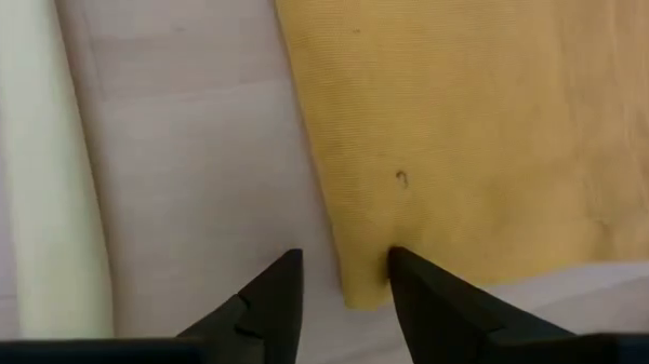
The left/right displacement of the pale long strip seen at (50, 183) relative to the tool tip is 7.4 centimetres to the left.
